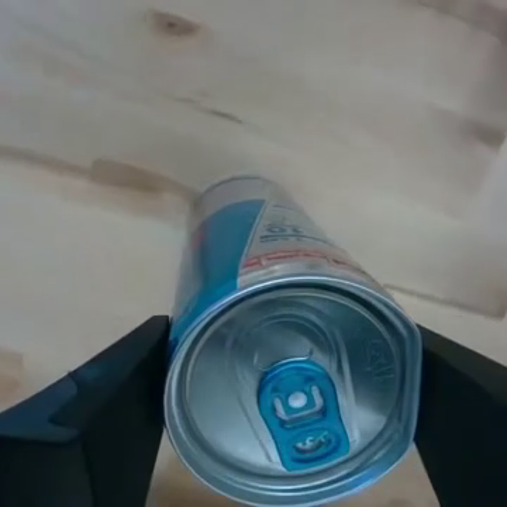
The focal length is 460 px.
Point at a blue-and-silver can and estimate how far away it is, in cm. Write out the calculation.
Position in the image: (290, 386)
Edges: (172, 330), (419, 360)
Size in pixels = sqrt((419 - 172)**2 + (360 - 330)**2) = 249 px
True size ~ 5.0 cm
Distance from the camera = focal length * true size / size in pixels = 460 * 5.0 / 249 = 9.2 cm
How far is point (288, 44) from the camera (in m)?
0.191
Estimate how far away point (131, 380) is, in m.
0.075
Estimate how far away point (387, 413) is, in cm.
9.8
